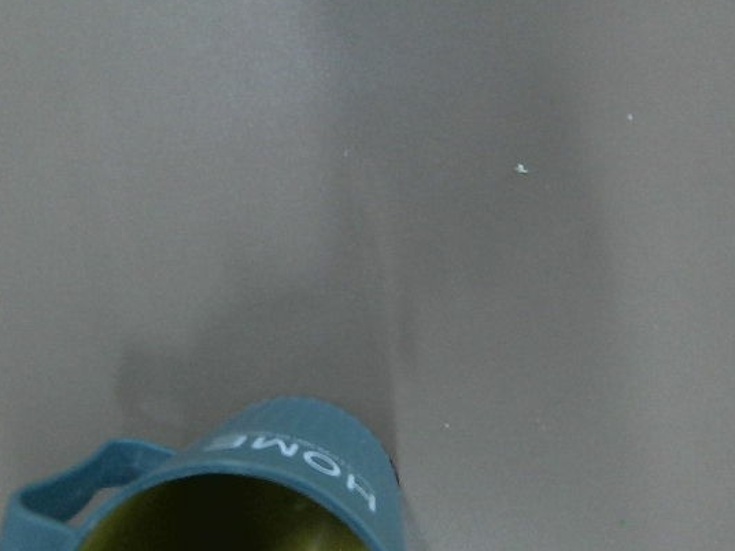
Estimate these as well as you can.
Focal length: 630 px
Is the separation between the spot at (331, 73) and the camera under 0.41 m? Yes
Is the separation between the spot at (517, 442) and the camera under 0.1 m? No
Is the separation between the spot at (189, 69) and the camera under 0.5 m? Yes
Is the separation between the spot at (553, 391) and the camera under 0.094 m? No
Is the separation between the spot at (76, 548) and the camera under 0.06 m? No
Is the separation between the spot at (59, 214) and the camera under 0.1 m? No
